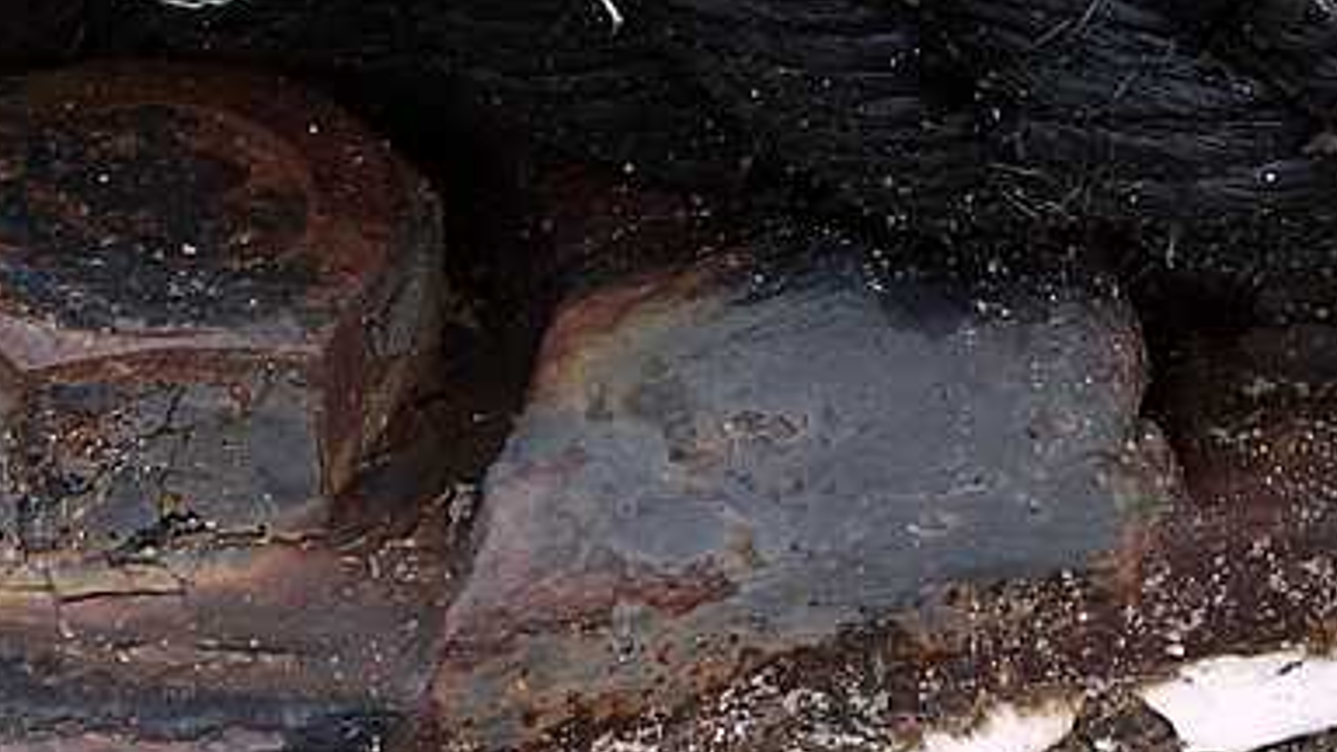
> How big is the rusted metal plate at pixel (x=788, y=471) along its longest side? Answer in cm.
9 centimeters
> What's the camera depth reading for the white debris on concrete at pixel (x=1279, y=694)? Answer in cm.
54 centimeters
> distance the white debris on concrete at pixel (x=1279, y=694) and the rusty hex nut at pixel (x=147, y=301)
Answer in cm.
14 centimeters
